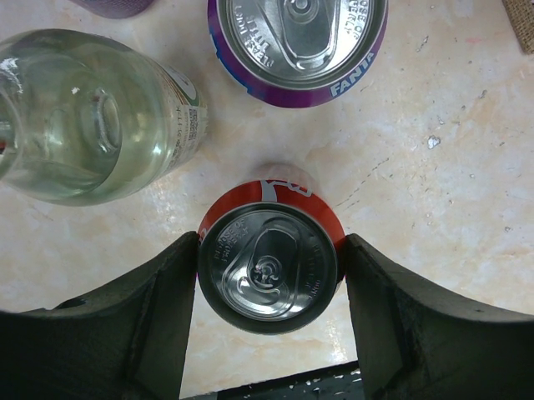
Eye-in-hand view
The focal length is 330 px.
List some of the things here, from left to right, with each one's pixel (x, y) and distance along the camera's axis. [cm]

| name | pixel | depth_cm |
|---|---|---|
| clear glass bottle | [86, 119] | 9.4 |
| purple object | [275, 94] | 11.7 |
| purple soda can | [285, 53] | 10.8 |

